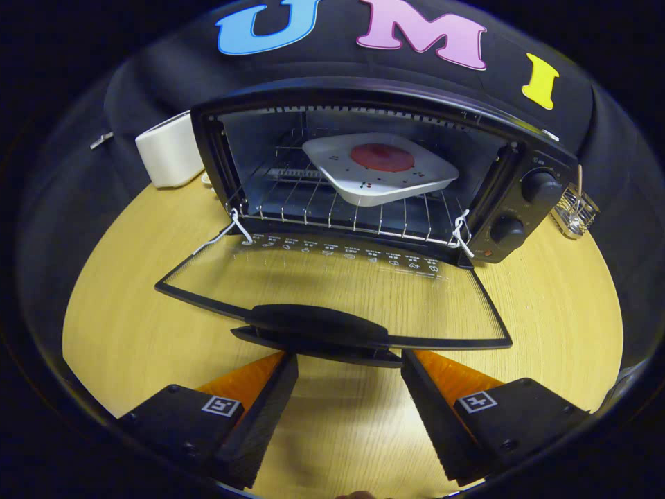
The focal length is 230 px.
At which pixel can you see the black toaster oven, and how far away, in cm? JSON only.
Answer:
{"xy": [528, 163], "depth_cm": 11.5}

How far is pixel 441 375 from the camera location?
0.096m

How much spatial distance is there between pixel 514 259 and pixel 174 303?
0.451 metres

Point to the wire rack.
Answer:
(303, 201)

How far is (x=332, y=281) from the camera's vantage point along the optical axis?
0.227 metres

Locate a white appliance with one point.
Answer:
(168,150)

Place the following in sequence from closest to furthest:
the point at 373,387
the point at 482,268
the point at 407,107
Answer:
1. the point at 407,107
2. the point at 373,387
3. the point at 482,268

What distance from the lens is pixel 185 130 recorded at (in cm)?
28.9

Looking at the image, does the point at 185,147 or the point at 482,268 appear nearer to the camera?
the point at 482,268

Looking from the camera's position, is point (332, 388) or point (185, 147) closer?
point (332, 388)

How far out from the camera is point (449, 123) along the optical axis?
11.4cm

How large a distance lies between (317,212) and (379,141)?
0.508ft

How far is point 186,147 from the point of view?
31.3 cm

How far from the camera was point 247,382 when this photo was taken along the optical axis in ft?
0.317

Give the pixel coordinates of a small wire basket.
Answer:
[575,211]

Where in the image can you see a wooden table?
[123,319]

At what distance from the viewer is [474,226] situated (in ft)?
0.642

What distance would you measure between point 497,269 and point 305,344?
0.826 ft

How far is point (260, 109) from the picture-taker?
13.0cm

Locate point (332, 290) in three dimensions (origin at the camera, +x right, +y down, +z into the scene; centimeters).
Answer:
(0.0, 4.6, 22.0)

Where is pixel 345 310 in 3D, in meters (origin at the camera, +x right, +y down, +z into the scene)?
(0.011, 0.065, 0.204)

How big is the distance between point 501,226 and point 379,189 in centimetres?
12.8

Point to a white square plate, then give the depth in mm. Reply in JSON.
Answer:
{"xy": [418, 181], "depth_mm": 215}
